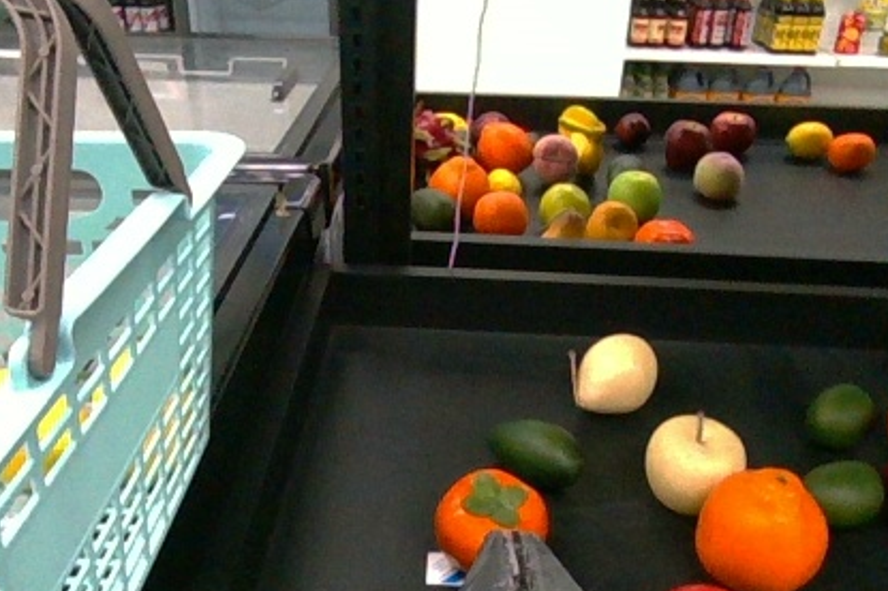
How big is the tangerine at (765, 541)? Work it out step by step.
True size ~ 9.4 cm
Opposite edges: (723, 479), (797, 589)
Apparent size = sqrt((797 - 723)**2 + (589 - 479)**2) = 133 px
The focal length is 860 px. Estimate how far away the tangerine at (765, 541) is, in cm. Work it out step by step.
Depth = focal length * true size / apparent size = 860 * 9.4 / 133 = 60.8 cm
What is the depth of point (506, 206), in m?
1.211
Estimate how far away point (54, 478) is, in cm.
28.6
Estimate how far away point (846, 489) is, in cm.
69.8
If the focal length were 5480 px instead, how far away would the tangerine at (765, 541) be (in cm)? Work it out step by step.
Depth = focal length * true size / apparent size = 5480 * 9.4 / 133 = 387.3 cm
